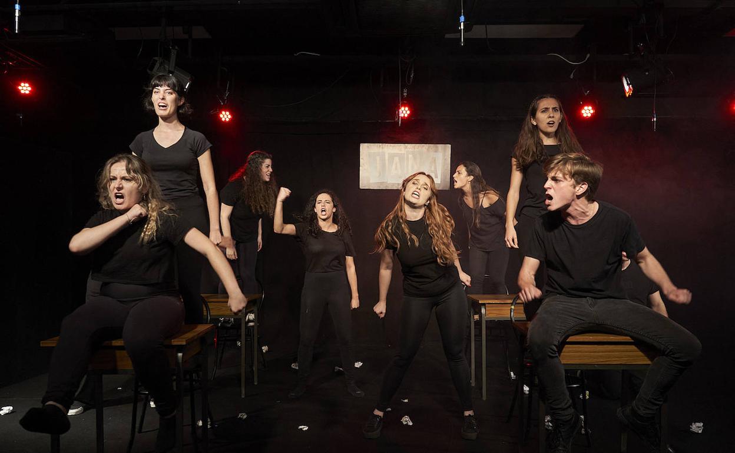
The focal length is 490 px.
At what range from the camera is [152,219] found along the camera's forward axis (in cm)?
275

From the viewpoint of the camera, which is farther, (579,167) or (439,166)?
(439,166)

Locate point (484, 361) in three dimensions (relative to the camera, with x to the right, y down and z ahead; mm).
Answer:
(1032, 1193, 4285)

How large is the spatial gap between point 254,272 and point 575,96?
4866 mm

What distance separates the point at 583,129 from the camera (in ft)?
22.0

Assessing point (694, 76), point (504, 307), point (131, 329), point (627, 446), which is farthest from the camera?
point (694, 76)

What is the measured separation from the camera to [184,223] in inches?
111

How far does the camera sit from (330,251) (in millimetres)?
4570

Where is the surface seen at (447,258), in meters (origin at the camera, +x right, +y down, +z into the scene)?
(0.55, 0.22, 3.36)

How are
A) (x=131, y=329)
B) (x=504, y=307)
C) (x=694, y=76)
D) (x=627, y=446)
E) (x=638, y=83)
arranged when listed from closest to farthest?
(x=131, y=329)
(x=627, y=446)
(x=504, y=307)
(x=638, y=83)
(x=694, y=76)

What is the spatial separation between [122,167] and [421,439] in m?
2.61

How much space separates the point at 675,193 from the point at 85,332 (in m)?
7.12

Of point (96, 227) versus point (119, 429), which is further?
point (119, 429)

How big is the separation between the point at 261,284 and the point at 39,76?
350 cm

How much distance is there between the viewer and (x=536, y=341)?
2.65 meters

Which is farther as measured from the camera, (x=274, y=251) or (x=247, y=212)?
(x=274, y=251)

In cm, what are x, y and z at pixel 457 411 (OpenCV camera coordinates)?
(74, 152, 398)

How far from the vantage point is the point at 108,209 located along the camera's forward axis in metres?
2.82

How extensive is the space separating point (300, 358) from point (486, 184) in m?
3.13

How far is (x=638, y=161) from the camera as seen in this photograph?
668 cm

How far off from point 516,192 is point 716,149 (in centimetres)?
451

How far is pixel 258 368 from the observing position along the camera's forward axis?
555 centimetres

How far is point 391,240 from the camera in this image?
3.54 metres
